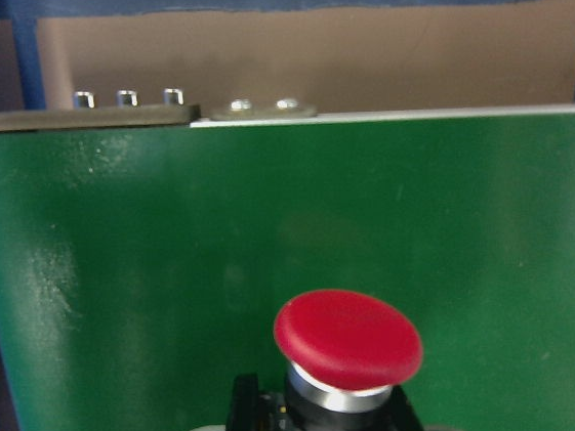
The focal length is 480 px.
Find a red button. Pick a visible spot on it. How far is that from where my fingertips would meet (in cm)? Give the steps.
Where the fingertips would meet: pixel (314, 404), depth ≈ 16.0 cm
Red button: pixel (346, 337), depth ≈ 12.7 cm
Forward = object depth - fingertip depth = 12.7 - 16.0 = -3.3 cm
Right of the fingertips ≈ 0.6 cm
Down from the fingertips ≈ -3.0 cm
Distance = sqrt(forward^2 + right^2 + down^2) = sqrt((-3.3)^2 + 0.6^2 + (-3.0)^2) = 4.5 cm
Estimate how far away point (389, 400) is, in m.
0.134
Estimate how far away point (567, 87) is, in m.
0.224
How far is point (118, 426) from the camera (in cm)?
17.6
